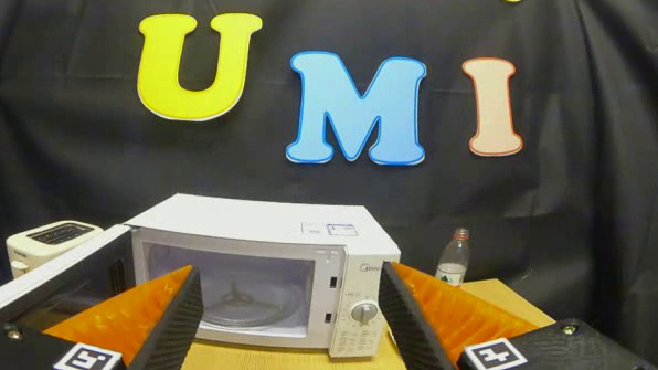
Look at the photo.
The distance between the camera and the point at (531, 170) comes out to ninety centimetres.
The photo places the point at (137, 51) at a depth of seventy-four centimetres.
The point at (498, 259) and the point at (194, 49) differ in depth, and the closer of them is the point at (194, 49).
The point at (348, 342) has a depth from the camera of fifty-one centimetres.
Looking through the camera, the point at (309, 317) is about fifty-three centimetres away.
